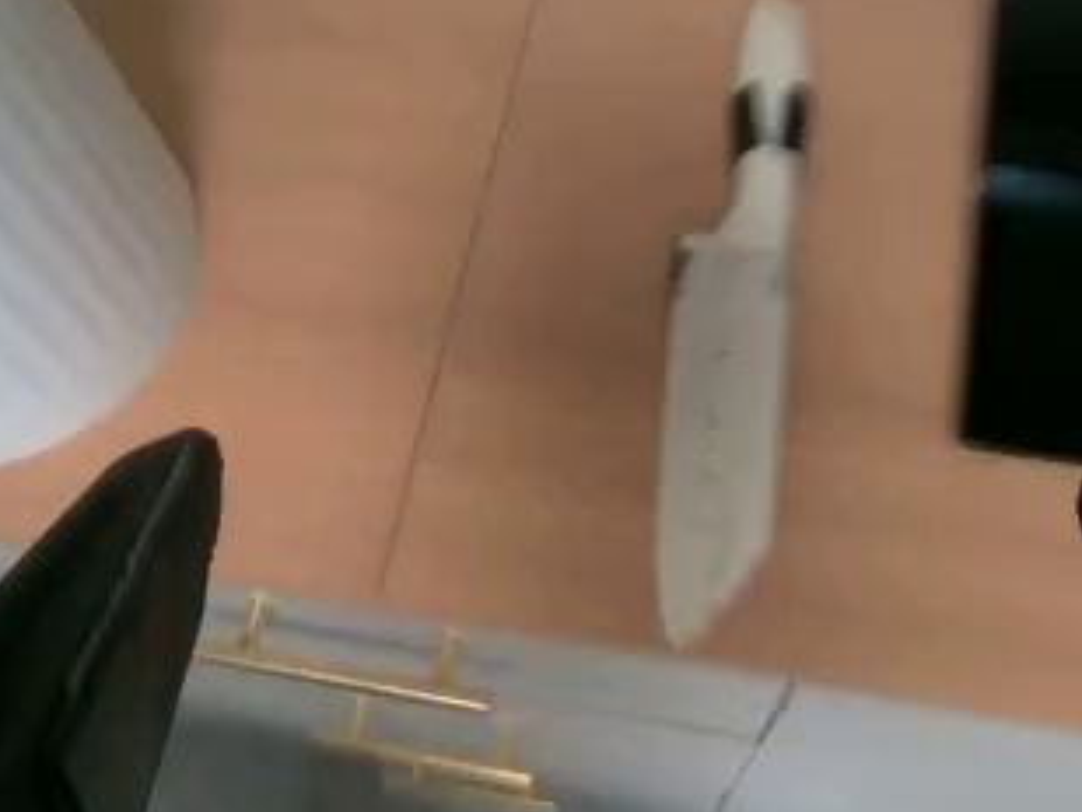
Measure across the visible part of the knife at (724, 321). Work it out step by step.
True size ≈ 4.5 cm
Opposite edges: (669, 317), (788, 327)
Apparent size = √((788 - 669)² + (327 - 317)²) = 119 px
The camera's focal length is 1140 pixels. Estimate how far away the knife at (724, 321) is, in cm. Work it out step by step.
Distance = focal length · true size / apparent size = 1140 · 4.5 / 119 = 43.1 cm
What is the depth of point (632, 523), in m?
0.405
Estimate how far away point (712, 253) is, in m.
0.435
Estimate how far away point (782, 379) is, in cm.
42.1
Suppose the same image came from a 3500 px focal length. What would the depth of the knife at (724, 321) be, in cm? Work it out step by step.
Distance = focal length · true size / apparent size = 3500 · 4.5 / 119 = 132.4 cm
